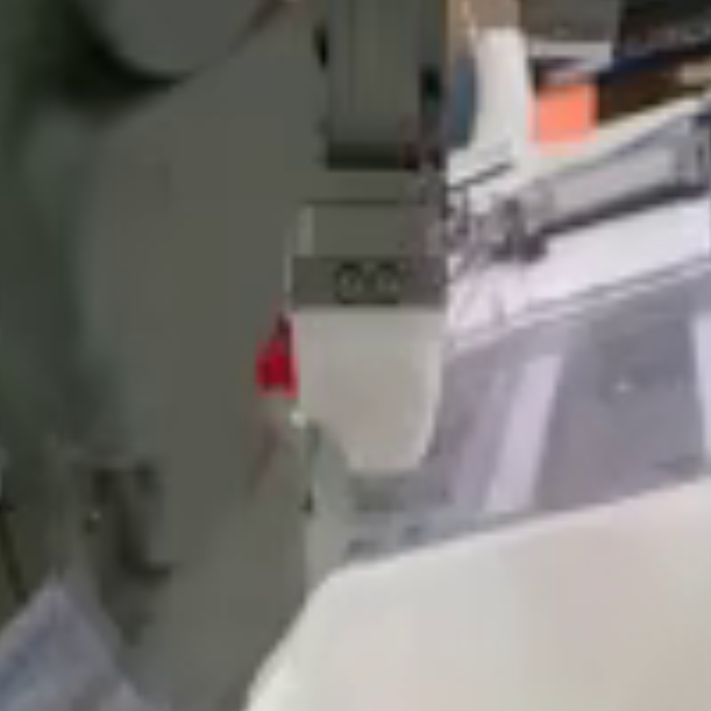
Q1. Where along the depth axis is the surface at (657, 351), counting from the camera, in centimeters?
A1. 37.3 cm

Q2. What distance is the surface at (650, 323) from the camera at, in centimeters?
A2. 38.5 cm

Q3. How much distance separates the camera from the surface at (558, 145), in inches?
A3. 43.3 in

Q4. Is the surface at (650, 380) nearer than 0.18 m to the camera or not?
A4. no

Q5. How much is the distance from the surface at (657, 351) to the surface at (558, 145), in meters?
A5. 0.756 m

